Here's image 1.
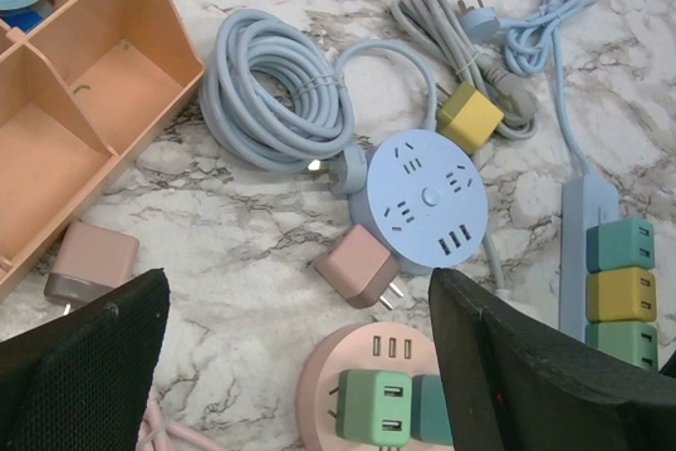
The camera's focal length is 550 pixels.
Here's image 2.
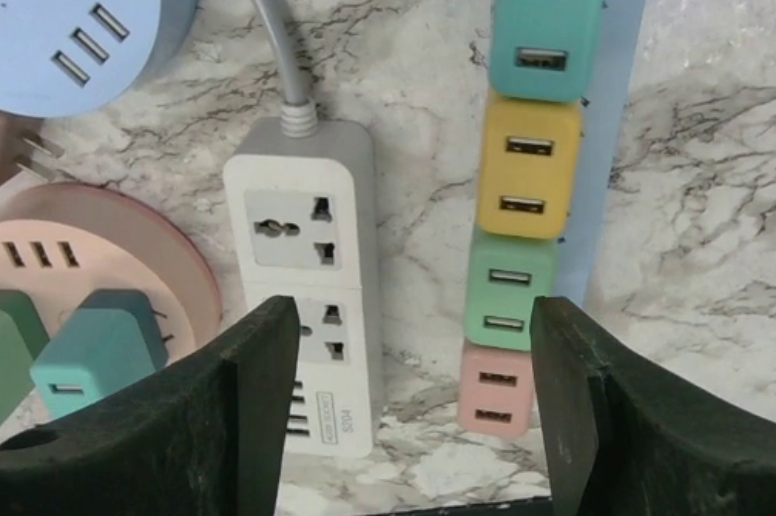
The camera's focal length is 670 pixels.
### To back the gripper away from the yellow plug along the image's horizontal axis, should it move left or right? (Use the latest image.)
left

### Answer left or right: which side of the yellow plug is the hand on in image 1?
left

